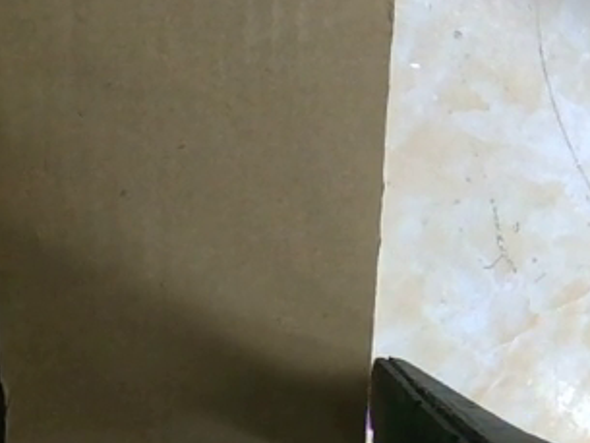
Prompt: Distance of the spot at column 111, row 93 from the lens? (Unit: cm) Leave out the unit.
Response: 11.5

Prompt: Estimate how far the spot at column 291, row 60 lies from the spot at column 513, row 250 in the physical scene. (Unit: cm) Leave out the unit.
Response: 24.1

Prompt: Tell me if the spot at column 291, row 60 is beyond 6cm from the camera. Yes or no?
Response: Yes

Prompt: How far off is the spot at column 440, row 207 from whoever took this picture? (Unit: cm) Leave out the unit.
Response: 33.5

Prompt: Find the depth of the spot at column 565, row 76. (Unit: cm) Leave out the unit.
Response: 33.4

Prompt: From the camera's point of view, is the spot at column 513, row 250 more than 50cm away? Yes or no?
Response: No

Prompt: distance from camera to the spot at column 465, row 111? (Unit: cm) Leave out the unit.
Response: 32.8

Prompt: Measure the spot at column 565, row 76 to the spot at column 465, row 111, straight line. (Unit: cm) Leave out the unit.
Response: 3.9

